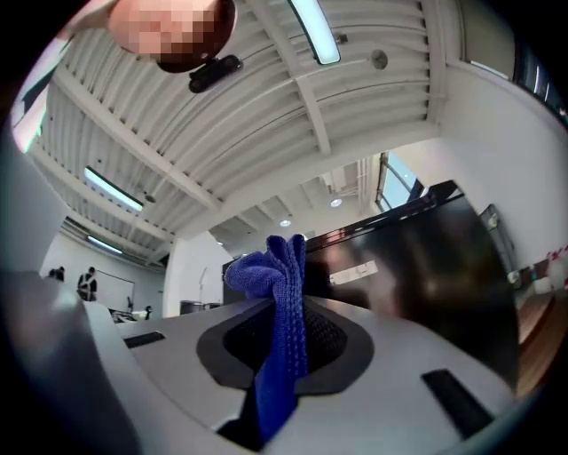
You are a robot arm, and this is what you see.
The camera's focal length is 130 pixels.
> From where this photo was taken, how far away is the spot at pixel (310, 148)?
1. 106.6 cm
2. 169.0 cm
2
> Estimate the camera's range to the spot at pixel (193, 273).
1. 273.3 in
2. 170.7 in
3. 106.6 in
3
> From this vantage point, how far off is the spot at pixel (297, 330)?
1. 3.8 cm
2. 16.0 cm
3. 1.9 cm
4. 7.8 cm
4
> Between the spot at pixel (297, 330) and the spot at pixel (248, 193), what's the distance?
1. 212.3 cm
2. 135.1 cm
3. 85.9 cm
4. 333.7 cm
1
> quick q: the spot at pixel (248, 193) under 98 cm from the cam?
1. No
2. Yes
1
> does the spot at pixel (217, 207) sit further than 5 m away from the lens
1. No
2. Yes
1
